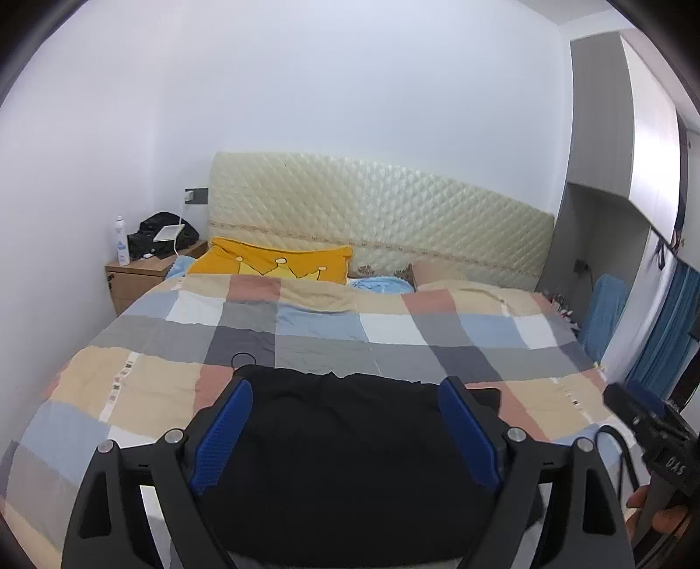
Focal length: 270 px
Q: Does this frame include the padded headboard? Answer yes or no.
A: yes
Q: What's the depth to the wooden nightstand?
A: roughly 90.0 cm
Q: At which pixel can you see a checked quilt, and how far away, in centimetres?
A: x=394, y=333, 81.7 cm
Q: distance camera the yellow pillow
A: roughly 99.1 cm
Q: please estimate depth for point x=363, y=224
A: roughly 112.2 cm
